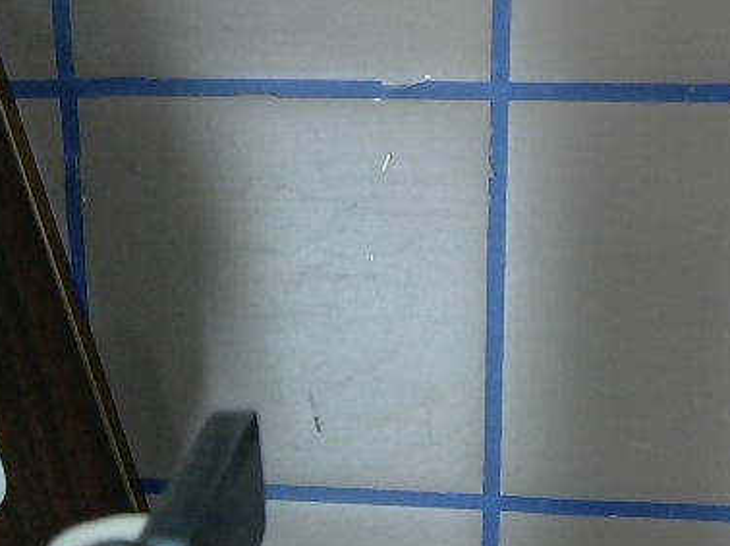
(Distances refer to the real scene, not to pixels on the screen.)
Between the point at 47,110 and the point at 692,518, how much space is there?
1.390 feet

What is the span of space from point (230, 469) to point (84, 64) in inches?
16.47

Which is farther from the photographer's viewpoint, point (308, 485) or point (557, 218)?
point (308, 485)

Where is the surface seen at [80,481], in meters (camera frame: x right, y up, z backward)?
(-0.147, -0.108, -0.500)

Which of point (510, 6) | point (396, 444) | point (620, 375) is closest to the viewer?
point (510, 6)

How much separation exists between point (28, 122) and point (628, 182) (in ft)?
1.077

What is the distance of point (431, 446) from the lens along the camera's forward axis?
0.521 m

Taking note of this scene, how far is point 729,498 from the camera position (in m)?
0.496

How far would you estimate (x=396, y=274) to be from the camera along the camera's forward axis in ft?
1.638

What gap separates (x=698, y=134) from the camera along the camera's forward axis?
44.9 cm

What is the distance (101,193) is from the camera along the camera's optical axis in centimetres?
51.8

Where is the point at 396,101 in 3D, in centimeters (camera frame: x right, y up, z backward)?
(1.7, 9.1, -47.5)

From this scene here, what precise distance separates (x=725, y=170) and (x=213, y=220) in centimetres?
27.7

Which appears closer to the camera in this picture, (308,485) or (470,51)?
(470,51)

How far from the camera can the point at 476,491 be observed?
523 mm

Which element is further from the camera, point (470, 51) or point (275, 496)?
point (275, 496)

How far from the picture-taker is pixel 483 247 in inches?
19.14

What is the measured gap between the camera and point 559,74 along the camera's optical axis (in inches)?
17.92

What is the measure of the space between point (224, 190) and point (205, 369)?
105 millimetres

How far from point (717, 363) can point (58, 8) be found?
40.3 cm

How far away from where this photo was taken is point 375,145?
0.483 m

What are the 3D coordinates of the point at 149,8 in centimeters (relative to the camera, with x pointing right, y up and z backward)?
(-11.4, 14.1, -48.7)

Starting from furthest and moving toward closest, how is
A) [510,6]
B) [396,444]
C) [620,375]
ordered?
[396,444], [620,375], [510,6]
